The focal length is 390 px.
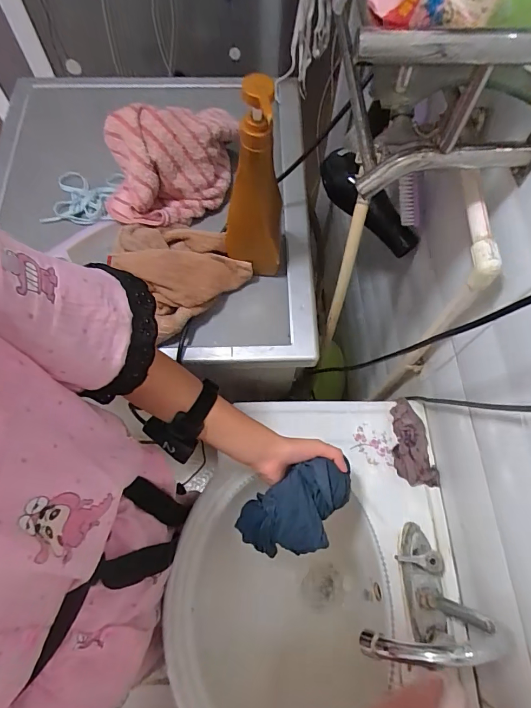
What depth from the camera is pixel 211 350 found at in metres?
0.594

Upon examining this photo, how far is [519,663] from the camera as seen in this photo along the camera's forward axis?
530mm

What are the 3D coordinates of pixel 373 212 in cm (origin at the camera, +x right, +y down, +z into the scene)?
(19.0, -24.7, 69.1)

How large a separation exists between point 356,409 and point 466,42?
52.2 centimetres

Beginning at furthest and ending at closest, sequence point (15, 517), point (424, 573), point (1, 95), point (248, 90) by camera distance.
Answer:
point (1, 95), point (424, 573), point (248, 90), point (15, 517)

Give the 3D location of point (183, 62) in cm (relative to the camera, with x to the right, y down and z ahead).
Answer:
(-21.8, -77.7, 105.0)

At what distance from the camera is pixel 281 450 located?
521 mm

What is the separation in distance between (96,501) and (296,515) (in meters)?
0.265

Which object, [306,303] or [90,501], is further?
[306,303]

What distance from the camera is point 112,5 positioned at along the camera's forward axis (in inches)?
37.11

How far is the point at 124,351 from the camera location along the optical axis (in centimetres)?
33.9

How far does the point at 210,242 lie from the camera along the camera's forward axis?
60.8 cm

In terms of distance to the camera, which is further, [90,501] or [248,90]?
[248,90]

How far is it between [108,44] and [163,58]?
0.137 m

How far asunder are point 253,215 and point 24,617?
1.636 ft

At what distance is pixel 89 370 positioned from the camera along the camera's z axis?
0.322 m

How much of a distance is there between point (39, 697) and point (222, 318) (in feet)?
1.550

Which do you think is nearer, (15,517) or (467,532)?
(15,517)

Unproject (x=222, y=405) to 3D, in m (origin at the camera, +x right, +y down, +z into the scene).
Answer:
(-0.054, 0.064, 0.495)

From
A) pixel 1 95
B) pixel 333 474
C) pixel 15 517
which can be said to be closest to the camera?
pixel 15 517

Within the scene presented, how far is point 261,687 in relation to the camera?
0.584 meters

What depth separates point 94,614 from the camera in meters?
0.384

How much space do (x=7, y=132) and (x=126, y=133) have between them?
520 millimetres
